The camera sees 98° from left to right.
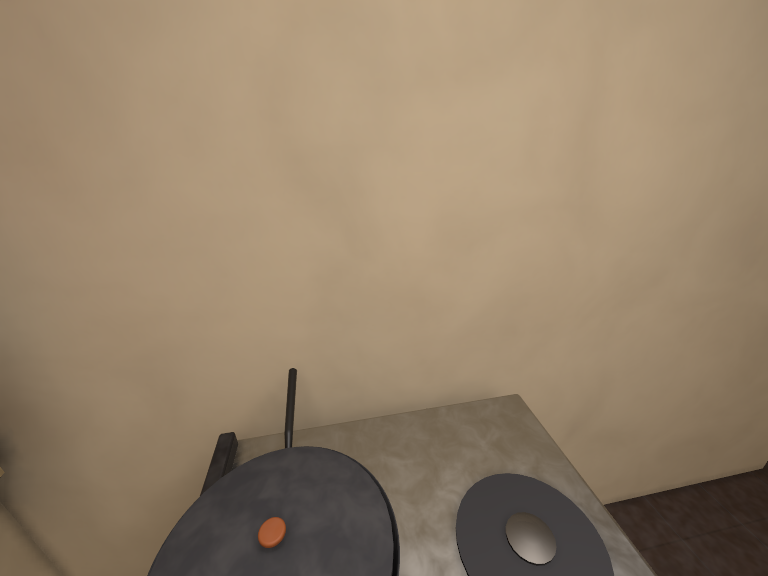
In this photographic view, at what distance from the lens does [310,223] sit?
79.0cm

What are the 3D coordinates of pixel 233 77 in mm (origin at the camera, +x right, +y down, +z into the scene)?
(-292, -408, 646)

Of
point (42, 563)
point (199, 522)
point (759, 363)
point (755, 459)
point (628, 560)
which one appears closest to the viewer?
point (199, 522)

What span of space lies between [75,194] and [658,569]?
231.6 centimetres

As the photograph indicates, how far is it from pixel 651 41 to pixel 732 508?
6.789 feet

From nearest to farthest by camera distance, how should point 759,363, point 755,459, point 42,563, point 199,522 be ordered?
1. point 199,522
2. point 42,563
3. point 759,363
4. point 755,459

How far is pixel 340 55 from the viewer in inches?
26.05

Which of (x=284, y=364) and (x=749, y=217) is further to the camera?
(x=749, y=217)

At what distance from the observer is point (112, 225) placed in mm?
717

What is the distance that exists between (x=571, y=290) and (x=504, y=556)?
72.1 centimetres

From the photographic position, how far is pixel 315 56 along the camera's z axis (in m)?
0.655

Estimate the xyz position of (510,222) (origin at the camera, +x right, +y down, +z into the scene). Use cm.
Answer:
(33.5, -17.4, 88.3)

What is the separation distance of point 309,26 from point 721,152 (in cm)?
110.3

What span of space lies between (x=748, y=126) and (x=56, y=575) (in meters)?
2.509

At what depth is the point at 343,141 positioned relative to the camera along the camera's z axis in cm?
72.8

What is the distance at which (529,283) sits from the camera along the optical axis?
38.47 inches

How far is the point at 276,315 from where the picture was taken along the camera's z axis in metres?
0.875

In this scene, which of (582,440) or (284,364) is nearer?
(284,364)

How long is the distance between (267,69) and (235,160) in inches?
7.38

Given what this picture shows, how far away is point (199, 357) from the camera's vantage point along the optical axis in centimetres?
88.7

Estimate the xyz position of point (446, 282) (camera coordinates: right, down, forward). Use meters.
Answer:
(0.174, -0.015, 0.925)

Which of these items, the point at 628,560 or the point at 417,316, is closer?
the point at 628,560

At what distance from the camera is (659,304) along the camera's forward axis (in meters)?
1.108
